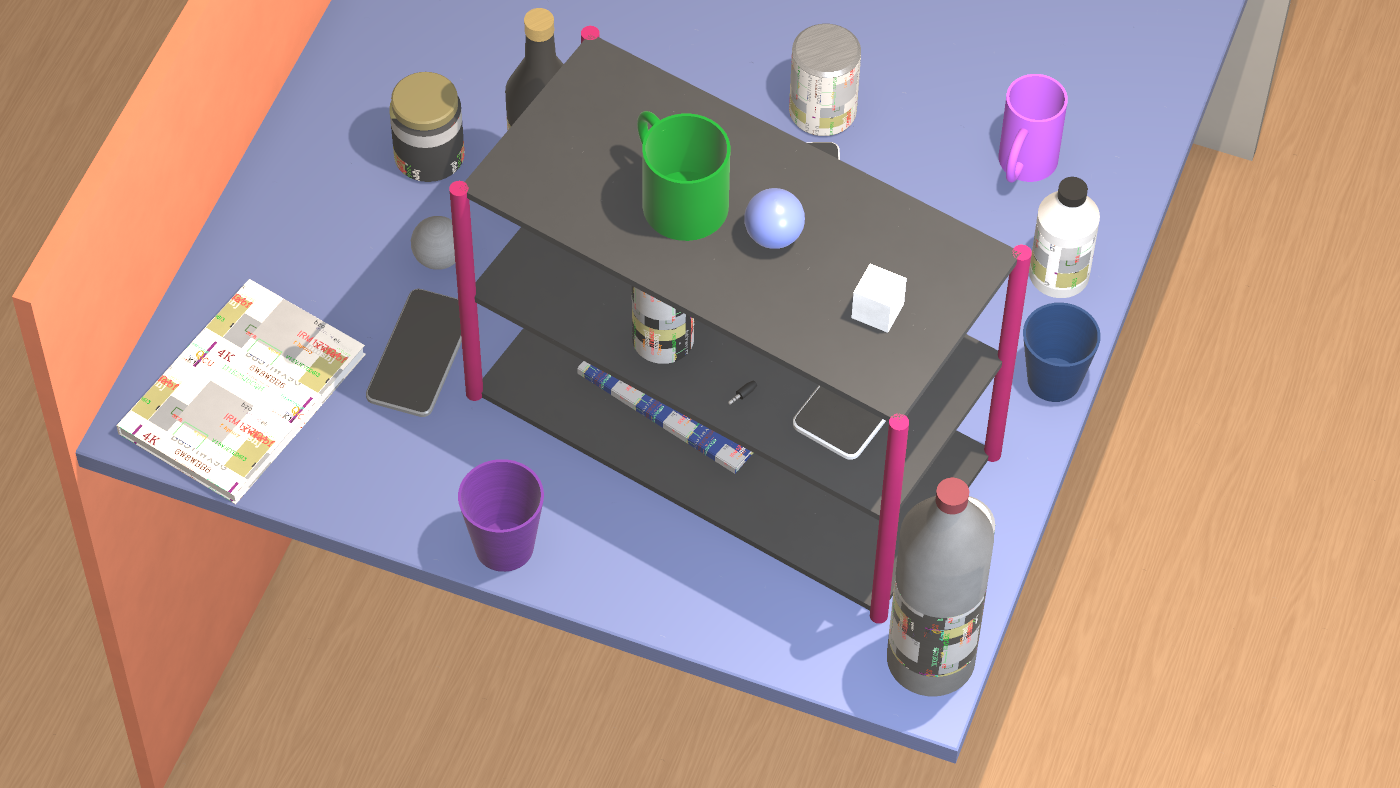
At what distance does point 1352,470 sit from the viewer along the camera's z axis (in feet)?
14.938

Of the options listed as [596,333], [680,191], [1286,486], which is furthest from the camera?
[1286,486]

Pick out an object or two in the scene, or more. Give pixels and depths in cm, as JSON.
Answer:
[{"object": "book", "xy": [241, 391], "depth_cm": 367.1}, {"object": "ball", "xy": [434, 243], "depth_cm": 373.6}]

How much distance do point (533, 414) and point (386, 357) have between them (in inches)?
6.69

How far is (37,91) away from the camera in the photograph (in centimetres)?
486.8

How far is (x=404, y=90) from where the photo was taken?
12.394 feet

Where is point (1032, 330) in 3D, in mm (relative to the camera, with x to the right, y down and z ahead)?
(342, -65, 3669)

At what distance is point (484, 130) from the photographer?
3882 millimetres

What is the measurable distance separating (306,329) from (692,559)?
0.483m

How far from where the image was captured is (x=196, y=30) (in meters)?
3.608

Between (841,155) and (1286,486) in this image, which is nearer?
(841,155)

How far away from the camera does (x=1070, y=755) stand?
4.324 meters

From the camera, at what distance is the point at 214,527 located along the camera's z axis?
13.666ft

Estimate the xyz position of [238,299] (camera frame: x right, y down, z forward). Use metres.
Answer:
(-0.483, -0.099, 3.735)

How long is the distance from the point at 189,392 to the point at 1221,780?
1400mm

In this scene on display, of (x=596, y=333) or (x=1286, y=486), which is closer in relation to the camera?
(x=596, y=333)

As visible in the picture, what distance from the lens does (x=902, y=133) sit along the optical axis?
388.6 centimetres

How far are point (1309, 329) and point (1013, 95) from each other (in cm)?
100.8
